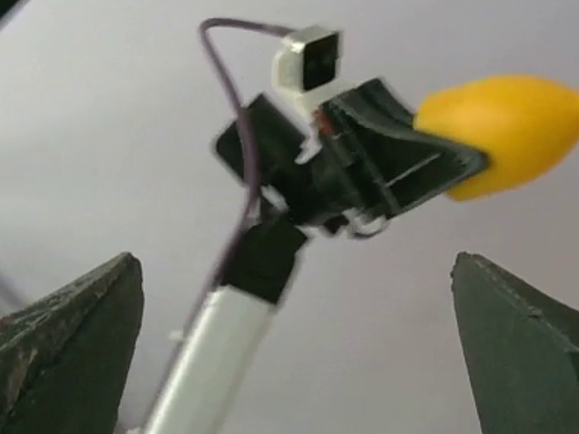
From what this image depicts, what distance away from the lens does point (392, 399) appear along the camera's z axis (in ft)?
2.844

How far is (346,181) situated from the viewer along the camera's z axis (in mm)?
440

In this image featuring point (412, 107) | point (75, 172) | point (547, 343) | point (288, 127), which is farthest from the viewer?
point (75, 172)

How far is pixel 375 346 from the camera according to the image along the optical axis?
33.34 inches

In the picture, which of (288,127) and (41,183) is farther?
(41,183)

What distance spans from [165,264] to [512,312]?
765mm

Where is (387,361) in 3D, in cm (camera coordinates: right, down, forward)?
(14.0, 20.4, 85.2)

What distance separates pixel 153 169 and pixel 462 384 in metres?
0.527

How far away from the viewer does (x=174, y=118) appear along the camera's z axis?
2.584 ft

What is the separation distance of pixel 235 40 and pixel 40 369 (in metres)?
0.708

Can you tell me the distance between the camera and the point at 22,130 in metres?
0.807

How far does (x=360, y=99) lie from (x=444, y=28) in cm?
36.7

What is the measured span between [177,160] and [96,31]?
0.195m

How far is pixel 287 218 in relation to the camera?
20.29 inches

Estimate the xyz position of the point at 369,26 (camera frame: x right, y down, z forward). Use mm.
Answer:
(102, -241, 741)

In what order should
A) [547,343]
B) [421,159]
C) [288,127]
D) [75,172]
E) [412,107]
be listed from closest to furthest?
[547,343] < [421,159] < [288,127] < [412,107] < [75,172]

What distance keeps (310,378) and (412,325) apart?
16.5 cm

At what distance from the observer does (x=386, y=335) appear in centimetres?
84.2

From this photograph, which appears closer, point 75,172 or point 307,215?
point 307,215

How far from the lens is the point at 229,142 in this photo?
50.5 cm

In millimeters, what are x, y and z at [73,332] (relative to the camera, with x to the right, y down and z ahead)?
(-37, 20, 106)

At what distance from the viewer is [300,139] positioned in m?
0.504

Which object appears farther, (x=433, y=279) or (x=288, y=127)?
(x=433, y=279)
